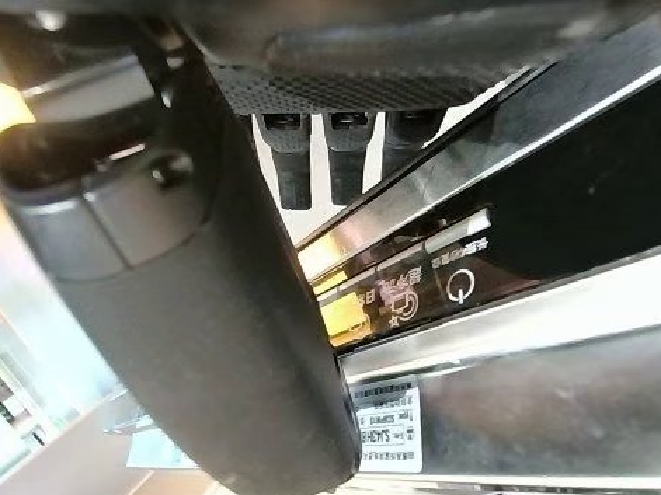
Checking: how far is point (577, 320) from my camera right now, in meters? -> About 0.089 m
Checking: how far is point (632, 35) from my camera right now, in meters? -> About 0.096 m
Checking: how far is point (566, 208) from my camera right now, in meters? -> About 0.100 m
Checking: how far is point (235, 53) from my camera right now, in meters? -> About 0.063 m
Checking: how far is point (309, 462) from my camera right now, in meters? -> About 0.097 m
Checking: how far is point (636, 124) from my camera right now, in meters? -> About 0.097 m
